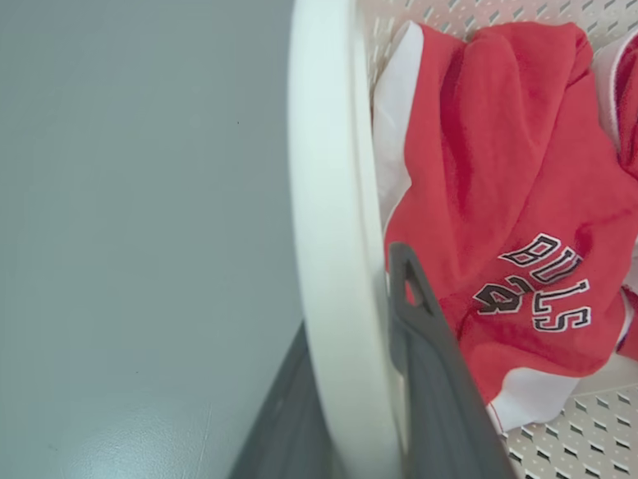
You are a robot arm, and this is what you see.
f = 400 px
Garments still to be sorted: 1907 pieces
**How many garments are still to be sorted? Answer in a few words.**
1907 pieces

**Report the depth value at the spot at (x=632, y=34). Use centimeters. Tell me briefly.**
15.1 centimeters or so.

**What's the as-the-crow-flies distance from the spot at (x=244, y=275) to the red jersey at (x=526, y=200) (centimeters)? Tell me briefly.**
Roughly 15.8 centimeters.

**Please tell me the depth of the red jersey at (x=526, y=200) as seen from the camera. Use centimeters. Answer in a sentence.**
The depth is 13.6 centimeters.

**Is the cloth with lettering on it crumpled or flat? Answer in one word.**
Crumpled

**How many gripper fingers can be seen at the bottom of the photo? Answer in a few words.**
Two fingers

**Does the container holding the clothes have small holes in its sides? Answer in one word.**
Yes

